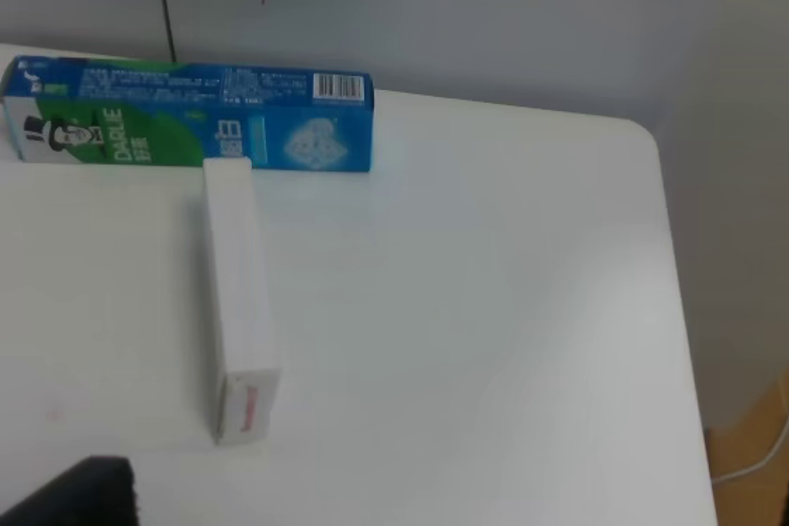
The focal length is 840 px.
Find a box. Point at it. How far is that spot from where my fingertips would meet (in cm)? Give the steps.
Where the fingertips would meet: at (480, 522), depth ≈ 12.0 cm
Box: at (110, 111), depth ≈ 55.9 cm
Ahead = object depth − fingertip depth = 55.9 − 12.0 = 43.9 cm
Right of the fingertips ≈ -22.5 cm
Down from the fingertips ≈ -15.7 cm
Distance = √(ahead² + right² + down²) = √(43.9² + (-22.5)² + (-15.7)²) = 51.8 cm
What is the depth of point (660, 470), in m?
0.518
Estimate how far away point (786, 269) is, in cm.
92.6
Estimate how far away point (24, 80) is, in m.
0.552
